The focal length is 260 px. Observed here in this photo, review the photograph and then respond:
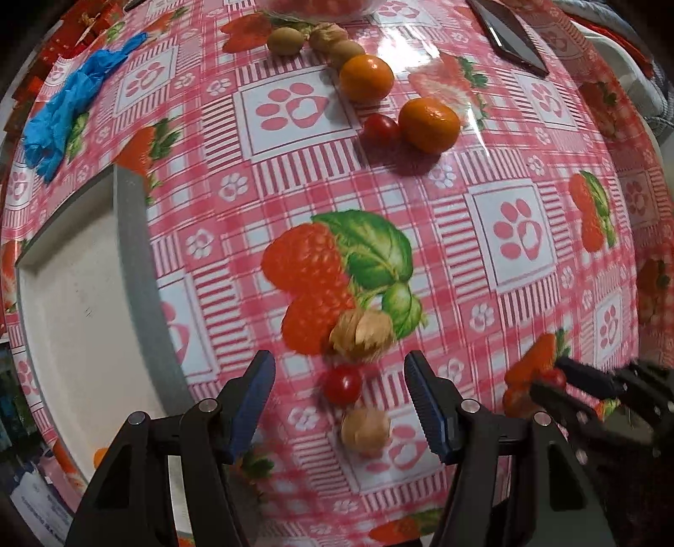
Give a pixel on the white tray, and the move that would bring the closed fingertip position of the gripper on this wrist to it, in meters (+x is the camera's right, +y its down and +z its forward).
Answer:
(135, 268), offset (-0.123, -0.046, -0.010)

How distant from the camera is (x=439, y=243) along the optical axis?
14.9cm

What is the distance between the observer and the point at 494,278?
0.151m

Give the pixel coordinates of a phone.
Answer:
(507, 36)

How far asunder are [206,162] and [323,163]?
79 millimetres

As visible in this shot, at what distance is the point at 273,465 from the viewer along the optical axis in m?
0.151

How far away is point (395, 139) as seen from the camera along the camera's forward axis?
132 mm

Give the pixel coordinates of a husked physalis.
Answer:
[361,334]

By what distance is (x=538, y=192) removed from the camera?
15.0 cm

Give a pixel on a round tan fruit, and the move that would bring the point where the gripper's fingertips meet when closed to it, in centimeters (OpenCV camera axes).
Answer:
(364, 427), offset (1.4, 4.5, 0.1)

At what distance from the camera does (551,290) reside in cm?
15.2

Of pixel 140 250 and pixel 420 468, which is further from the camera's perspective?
pixel 420 468

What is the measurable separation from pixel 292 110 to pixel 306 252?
10.0 cm

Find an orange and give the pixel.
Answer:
(100, 457)

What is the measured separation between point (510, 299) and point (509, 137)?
129mm

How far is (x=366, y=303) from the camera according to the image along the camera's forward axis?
5.86 inches

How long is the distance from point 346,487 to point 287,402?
8.7 cm

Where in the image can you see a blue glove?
(68,110)

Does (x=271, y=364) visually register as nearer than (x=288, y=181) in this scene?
Yes

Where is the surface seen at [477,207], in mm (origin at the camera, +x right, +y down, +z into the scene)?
(91, -53, 149)

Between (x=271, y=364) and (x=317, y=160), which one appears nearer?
(x=271, y=364)

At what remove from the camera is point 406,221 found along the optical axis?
148mm

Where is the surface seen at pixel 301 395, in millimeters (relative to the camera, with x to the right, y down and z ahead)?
(-23, 67, 150)
